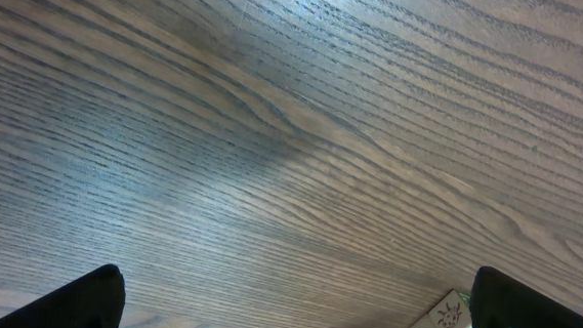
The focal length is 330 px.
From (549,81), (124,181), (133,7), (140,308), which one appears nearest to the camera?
(133,7)

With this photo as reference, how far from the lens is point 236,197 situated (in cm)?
17.5

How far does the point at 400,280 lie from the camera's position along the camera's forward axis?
0.240m

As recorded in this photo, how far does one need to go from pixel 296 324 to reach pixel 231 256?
0.286 ft

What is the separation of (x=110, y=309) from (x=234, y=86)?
0.096m

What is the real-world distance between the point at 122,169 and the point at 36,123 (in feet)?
0.123

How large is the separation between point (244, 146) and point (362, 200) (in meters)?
0.078

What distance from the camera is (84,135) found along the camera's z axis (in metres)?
0.143

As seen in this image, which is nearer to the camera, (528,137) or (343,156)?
(343,156)

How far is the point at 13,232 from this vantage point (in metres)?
0.158

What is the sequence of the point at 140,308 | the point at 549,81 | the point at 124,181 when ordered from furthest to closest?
the point at 140,308 → the point at 549,81 → the point at 124,181

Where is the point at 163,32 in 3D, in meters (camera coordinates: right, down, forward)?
(-0.050, -0.051, 0.129)

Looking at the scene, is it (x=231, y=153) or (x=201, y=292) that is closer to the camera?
(x=231, y=153)

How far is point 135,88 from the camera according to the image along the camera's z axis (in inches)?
5.42

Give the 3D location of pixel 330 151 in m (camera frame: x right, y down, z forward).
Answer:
(0.020, -0.007, 0.173)

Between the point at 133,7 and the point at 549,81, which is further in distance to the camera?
the point at 549,81

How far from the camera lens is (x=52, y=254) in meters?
0.169

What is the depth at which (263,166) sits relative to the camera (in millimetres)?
169

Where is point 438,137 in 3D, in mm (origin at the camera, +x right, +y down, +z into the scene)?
(81, -14, 183)

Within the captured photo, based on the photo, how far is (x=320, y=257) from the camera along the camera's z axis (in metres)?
0.211

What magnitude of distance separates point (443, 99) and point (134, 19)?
14.6 cm

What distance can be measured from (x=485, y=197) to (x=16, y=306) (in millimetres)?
284

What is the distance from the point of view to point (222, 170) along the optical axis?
16.5cm
